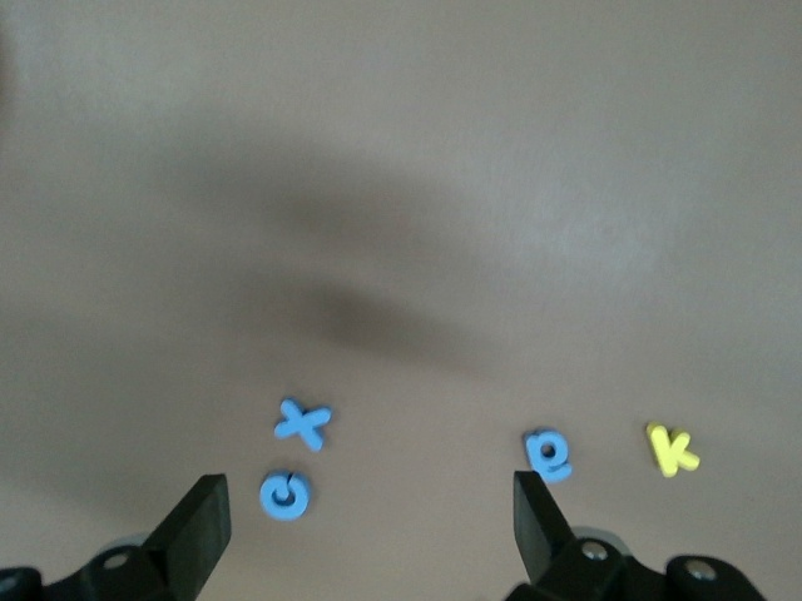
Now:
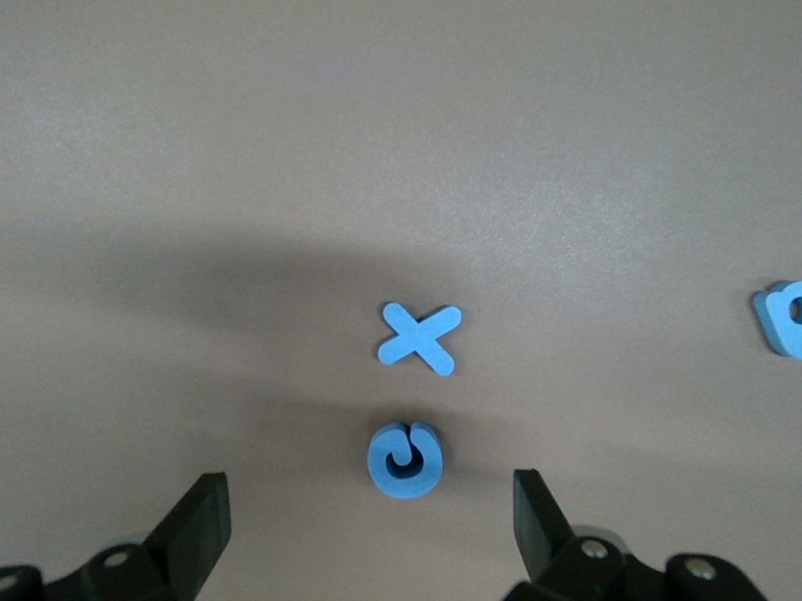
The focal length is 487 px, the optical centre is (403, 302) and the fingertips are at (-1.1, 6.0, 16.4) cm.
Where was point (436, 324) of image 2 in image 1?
[313, 418]
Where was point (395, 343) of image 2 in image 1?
[285, 425]
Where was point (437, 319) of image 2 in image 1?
[315, 415]
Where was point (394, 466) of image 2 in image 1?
[276, 498]
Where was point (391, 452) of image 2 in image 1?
[276, 489]
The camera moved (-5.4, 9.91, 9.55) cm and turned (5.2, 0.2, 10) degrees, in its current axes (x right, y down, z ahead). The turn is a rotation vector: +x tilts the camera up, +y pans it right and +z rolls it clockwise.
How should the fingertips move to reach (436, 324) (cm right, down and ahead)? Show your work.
Match in image 1: (313, 418)
Lens distortion: small
Without the rotation = (313, 418) rotated by (-5.2, -0.2, -10) degrees = (335, 480)
Shift in y = 480 - 324 = 156 px
Pixels from centre = 480 - 302 = 178 px
Depth = (focal length · move down - pixels from centre · move ahead) / shift = (487 · 9.91 - 178 · 9.55) / 156 = (4826.17 - 1699.9) / 156 = 3126.27 / 156 = 20.0 cm
Right of the camera = (x - centre x) · depth / focal length = (436 - 403) · 20.0 / 487 = 1.4 cm
Down from the camera = (y - centre y) · depth / focal length = (324 - 302) · 20.0 / 487 = 0.9 cm
Offset = (right, down, depth) - fingertips = (1.4, 0.9, 20.0) - (-1.1, 6.0, 16.4) = (2.5, -5.1, 3.6) cm
Between the fingers? no
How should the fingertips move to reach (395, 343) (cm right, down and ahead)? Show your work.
Match in image 1: (285, 425)
Lens distortion: small
Without the rotation = (285, 425) rotated by (-5.2, -0.2, -10) degrees = (307, 493)
Shift in y = 493 - 343 = 150 px
Pixels from centre = 493 - 302 = 191 px
Depth = (focal length · move down - pixels from centre · move ahead) / shift = (487 · 9.91 - 191 · 9.55) / 150 = (4826.17 - 1824.05) / 150 = 3002.12 / 150 = 20.0 cm
Right of the camera = (x - centre x) · depth / focal length = (395 - 403) · 20.0 / 487 = -0.3 cm
Down from the camera = (y - centre y) · depth / focal length = (343 - 302) · 20.0 / 487 = 1.7 cm
Offset = (right, down, depth) - fingertips = (-0.3, 1.7, 20.0) - (-1.1, 6.0, 16.4) = (0.8, -4.3, 3.6) cm
Between the fingers? no
